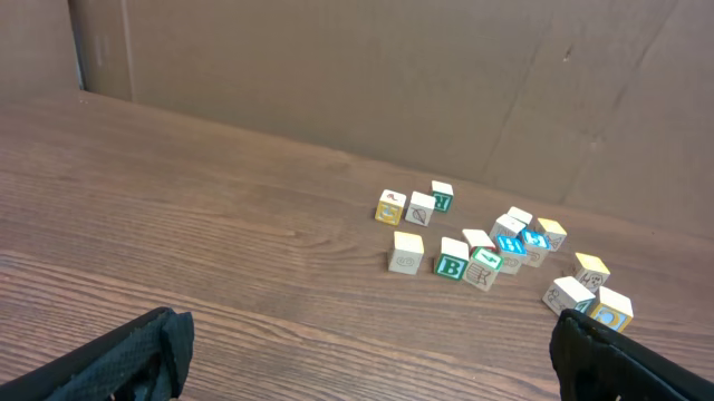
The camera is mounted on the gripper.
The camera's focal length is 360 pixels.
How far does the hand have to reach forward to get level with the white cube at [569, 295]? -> Looking down the gripper's axis, the fingertips are behind the white cube at [569, 295] by 21.2 cm.
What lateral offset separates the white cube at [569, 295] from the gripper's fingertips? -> The side-to-side move that centers the gripper on the white cube at [569, 295] is 21.1 cm to the right.
